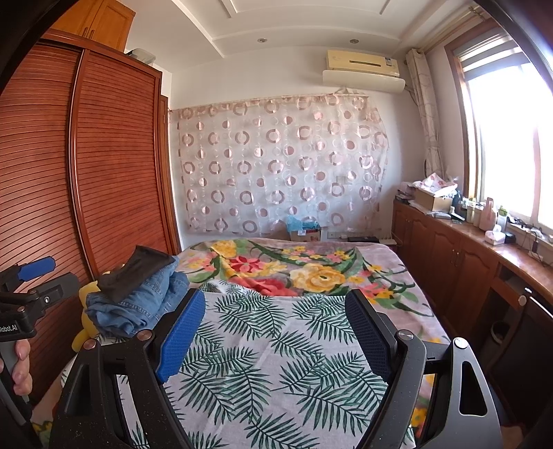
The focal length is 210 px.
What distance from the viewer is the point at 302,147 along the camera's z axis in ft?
5.89

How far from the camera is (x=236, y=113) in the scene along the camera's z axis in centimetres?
175.2

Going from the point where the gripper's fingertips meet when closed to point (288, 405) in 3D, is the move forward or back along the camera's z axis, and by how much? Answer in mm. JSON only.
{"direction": "forward", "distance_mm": 113}

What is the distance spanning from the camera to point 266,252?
4.255ft

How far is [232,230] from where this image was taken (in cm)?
210.8

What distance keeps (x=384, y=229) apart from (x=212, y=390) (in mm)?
2015

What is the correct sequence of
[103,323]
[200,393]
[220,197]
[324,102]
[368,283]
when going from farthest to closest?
[220,197] > [324,102] > [368,283] > [103,323] > [200,393]

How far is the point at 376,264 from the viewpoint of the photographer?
3.520ft

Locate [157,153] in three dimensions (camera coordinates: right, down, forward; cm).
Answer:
(-72.4, -52.0, 109.9)

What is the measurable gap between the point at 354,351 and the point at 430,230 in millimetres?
1353

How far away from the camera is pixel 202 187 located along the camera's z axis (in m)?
2.02

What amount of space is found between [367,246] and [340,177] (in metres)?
0.79

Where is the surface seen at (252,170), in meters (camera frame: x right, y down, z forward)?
(-0.219, -0.619, 1.908)

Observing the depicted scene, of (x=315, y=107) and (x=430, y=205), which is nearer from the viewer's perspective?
(x=430, y=205)

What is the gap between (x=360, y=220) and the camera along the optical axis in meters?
1.90

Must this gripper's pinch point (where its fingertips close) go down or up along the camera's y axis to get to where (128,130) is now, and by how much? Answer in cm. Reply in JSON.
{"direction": "up", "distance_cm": 59.7}

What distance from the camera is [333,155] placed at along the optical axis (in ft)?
5.83

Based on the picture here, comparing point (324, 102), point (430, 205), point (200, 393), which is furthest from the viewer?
point (324, 102)

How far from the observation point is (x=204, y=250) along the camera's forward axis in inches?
49.97

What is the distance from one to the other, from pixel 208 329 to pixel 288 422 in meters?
0.25

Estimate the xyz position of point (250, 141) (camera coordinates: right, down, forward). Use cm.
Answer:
(-23.7, -88.5, 182.6)

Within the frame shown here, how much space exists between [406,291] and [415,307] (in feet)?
0.38

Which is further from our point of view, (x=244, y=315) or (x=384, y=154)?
(x=384, y=154)

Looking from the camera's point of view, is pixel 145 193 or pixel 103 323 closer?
pixel 103 323

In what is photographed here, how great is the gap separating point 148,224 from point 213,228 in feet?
3.48

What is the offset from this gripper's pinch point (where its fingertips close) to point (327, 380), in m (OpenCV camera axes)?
(0.078, 0.186, 0.150)

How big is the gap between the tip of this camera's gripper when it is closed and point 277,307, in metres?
0.36
